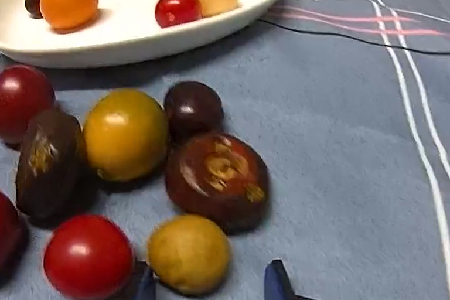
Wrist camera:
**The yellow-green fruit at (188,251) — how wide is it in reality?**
2.6 centimetres.

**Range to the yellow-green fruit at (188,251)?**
11.2 centimetres.

